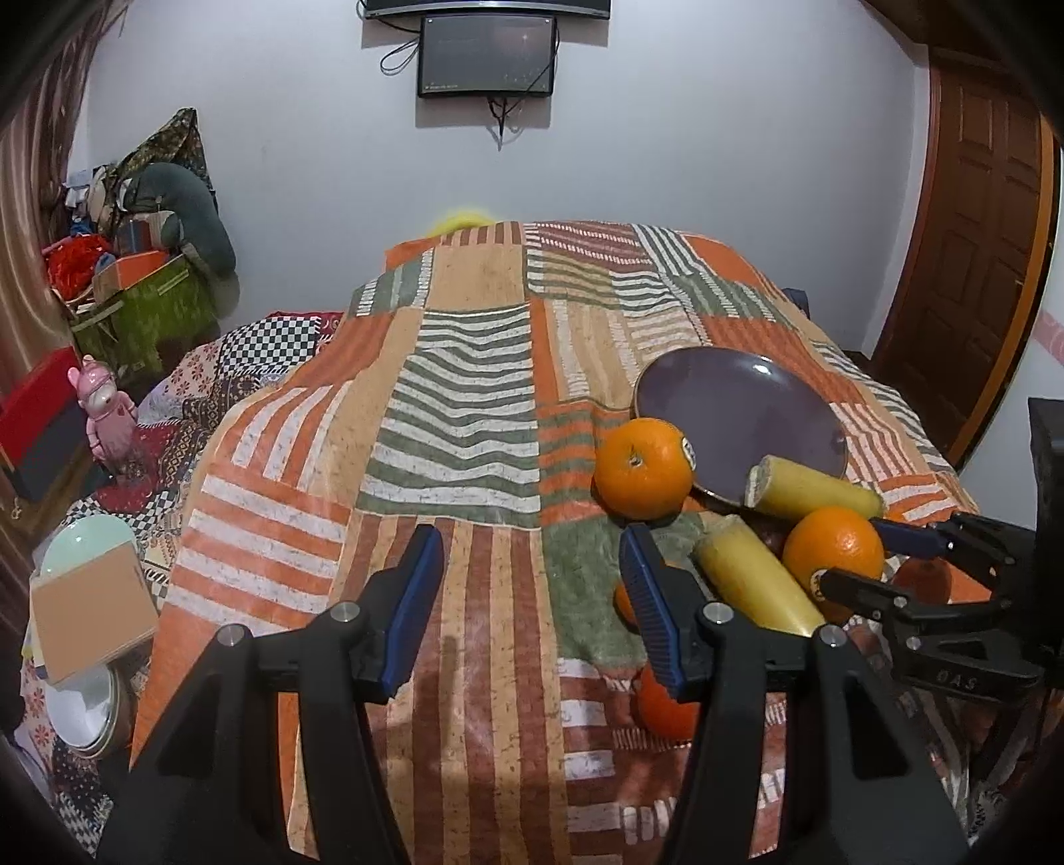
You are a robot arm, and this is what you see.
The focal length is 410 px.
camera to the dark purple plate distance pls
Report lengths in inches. roughly 13.1 inches
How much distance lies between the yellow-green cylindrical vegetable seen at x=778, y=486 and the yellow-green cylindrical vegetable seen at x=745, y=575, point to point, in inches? roughly 2.3 inches
